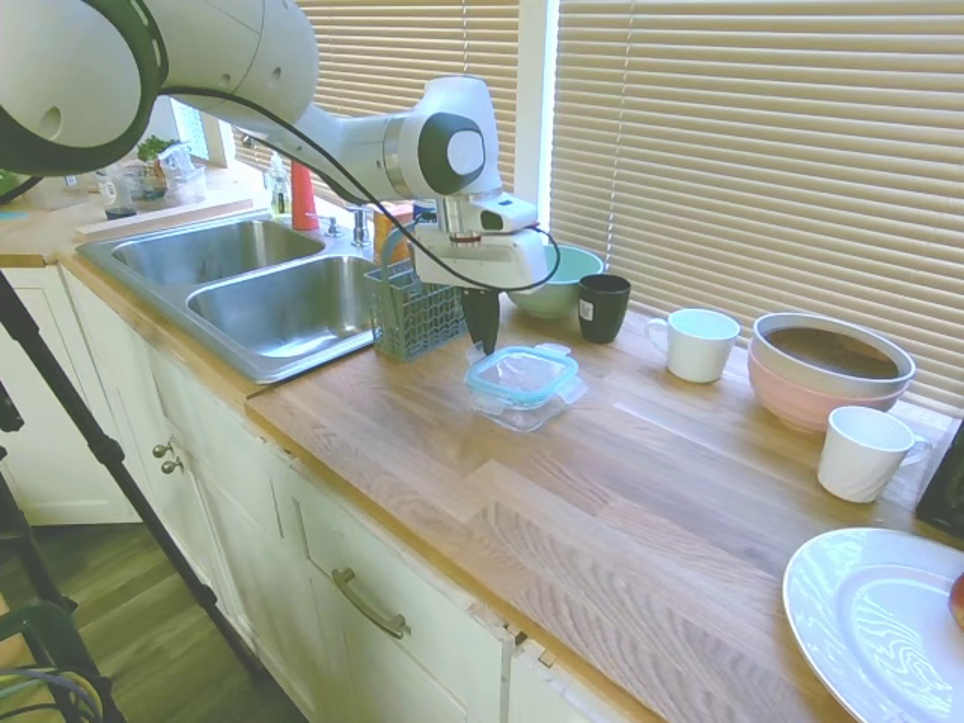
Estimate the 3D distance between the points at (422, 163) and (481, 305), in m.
0.232
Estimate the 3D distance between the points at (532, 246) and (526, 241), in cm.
1.1
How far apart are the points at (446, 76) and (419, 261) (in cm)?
24.8
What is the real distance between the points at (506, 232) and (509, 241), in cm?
1.3
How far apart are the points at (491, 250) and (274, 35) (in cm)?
37.3
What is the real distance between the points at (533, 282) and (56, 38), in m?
0.519
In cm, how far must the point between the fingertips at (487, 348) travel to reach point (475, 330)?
3.3
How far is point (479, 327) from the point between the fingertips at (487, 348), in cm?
3.6
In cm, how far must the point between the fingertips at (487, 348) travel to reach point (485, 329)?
3.8
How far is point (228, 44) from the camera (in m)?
0.388
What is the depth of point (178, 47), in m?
0.371
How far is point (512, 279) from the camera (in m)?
0.727
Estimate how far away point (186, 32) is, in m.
0.368
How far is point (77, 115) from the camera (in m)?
0.282
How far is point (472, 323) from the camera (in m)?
0.813
